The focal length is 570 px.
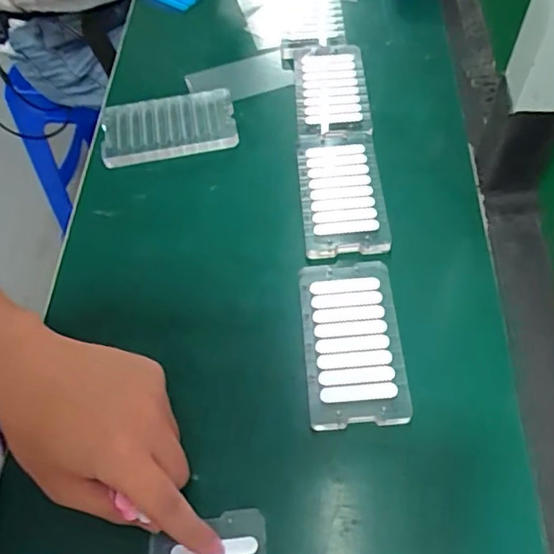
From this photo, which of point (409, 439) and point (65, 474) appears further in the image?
point (409, 439)

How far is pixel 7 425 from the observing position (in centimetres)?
32.4

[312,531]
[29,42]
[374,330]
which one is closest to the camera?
[312,531]

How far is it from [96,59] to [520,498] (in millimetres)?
826

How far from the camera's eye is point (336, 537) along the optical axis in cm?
35.1

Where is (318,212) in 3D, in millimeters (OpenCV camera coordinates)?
(33, -53, 460)

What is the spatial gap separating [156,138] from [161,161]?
2.1 centimetres

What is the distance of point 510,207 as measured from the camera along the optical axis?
18.03 inches

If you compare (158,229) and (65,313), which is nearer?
(65,313)

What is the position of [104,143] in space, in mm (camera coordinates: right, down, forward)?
(-156, -122, 523)

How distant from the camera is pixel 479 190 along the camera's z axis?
0.48 metres

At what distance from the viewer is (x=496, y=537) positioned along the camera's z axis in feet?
1.11

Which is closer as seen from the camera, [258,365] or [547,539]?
[547,539]

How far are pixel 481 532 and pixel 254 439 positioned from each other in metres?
0.15

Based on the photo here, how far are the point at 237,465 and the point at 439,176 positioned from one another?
0.30m

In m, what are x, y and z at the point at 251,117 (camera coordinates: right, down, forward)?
(-0.024, -0.150, 0.536)

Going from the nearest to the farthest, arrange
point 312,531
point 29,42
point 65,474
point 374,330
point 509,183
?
point 65,474
point 312,531
point 374,330
point 509,183
point 29,42

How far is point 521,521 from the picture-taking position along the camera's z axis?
1.118 ft

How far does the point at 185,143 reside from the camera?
514 mm

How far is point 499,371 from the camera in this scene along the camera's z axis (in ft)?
1.28

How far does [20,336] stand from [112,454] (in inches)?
3.75

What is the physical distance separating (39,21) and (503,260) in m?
0.77

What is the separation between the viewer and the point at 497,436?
36.9 cm
